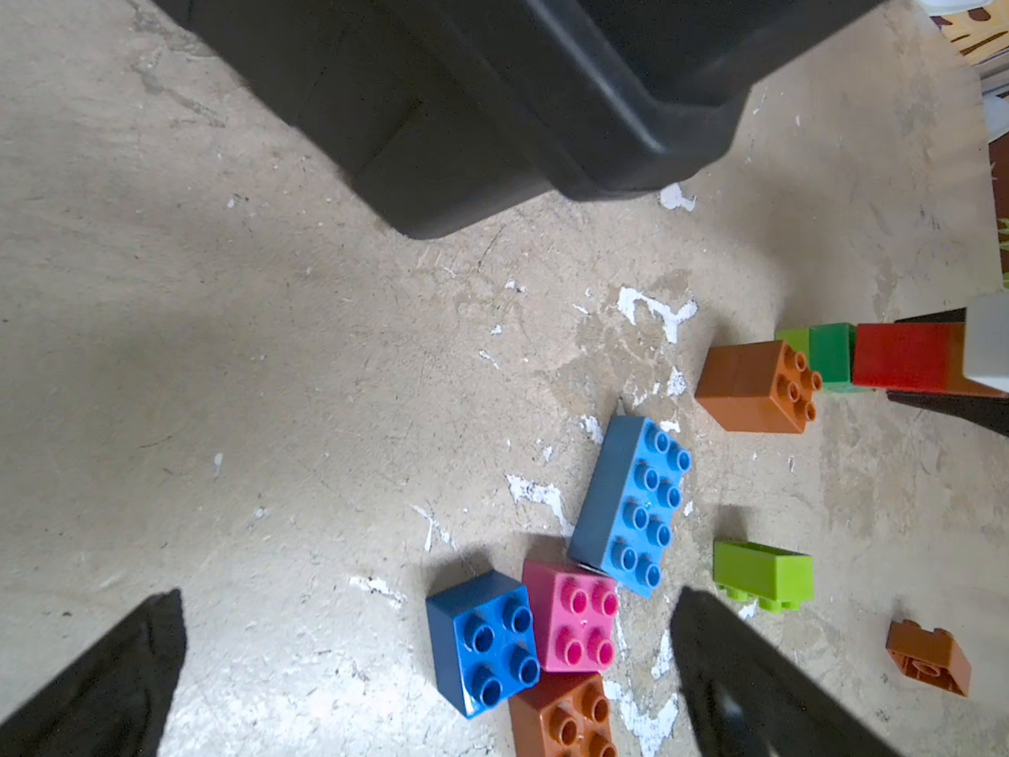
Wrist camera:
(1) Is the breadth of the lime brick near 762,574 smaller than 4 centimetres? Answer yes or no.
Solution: yes
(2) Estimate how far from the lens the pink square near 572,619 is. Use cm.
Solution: It's 19.1 centimetres away.
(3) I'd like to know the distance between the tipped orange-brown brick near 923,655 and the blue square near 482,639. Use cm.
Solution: 34.7 centimetres or so.
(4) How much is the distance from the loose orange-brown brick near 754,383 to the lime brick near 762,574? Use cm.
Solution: Best guess: 8.4 centimetres.
